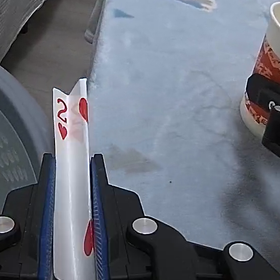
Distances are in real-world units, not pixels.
The straight-line distance between the spot at pixel <134, 62> and the spot at pixel <172, 222> is 12.2 cm.
The distance from the camera to the spot at pixel <28, 67> is 75.8 cm.
The camera is separated from the spot at pixel <124, 2> by 27.6 cm.
From the lens, the spot at pixel <172, 222> is about 16.3 cm away.
The actual distance between the spot at pixel <28, 67> and the spot at pixel <124, 2> is close to 56.0 cm.
Of the spot at pixel <210, 122> and the spot at pixel <8, 247>, the more remote from the camera is the spot at pixel <210, 122>.
Between the spot at pixel <157, 194> and the spot at pixel <134, 62>, the greater distance from the camera belongs to the spot at pixel <134, 62>.
